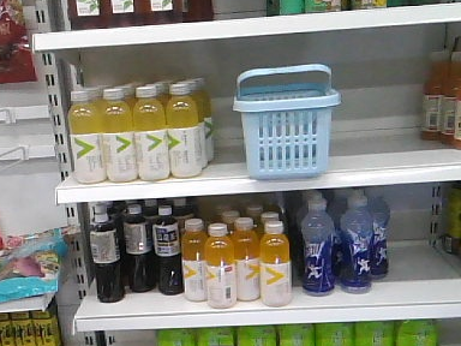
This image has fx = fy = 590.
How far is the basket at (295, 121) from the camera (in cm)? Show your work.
Physical size ≈ 16.4 cm
Edges: (242, 126), (330, 119)
Apparent size = √((330 − 242)² + (126 − 119)²) = 88 px
Distance = focal length × physical size ÷ apparent size = 590 × 16.4 ÷ 88 = 110.0 cm
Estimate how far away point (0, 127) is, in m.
1.509
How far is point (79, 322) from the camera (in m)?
1.311
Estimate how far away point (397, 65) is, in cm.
143.2
